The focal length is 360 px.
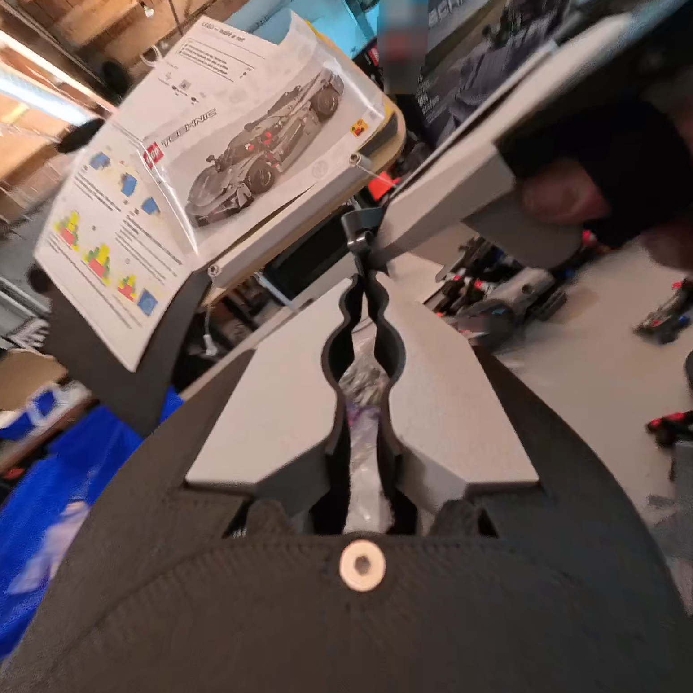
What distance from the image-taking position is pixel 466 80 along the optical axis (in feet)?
1.651

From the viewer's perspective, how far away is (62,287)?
515 millimetres

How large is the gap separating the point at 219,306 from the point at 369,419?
7.385ft

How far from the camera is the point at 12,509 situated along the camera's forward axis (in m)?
0.531

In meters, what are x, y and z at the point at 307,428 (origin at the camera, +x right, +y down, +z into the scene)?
(-0.008, 0.016, 0.075)

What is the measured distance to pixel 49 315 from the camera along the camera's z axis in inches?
21.71

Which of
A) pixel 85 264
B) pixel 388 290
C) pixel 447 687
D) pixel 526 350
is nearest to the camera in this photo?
pixel 447 687

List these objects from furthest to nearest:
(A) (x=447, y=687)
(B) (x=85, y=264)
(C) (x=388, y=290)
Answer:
1. (B) (x=85, y=264)
2. (C) (x=388, y=290)
3. (A) (x=447, y=687)

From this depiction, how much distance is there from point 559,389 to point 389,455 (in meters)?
0.226

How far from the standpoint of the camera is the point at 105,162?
19.30 inches

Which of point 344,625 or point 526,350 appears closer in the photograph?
point 344,625

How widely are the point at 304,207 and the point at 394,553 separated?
0.367 metres

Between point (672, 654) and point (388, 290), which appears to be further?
point (388, 290)

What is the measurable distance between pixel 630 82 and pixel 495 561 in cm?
10.6

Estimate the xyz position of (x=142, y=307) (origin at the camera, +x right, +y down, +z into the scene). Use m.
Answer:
(-0.241, -0.049, 0.442)

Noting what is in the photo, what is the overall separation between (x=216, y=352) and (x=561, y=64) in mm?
2312

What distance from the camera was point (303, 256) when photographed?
1.433 meters

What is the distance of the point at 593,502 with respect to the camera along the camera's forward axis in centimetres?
6.1

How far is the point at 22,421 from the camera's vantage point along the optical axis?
192.1 cm

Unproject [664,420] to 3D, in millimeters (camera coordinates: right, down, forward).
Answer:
(171, 39, 189)

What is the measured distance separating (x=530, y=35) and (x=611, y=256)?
44.9 cm

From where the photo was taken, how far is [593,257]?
1.010 feet
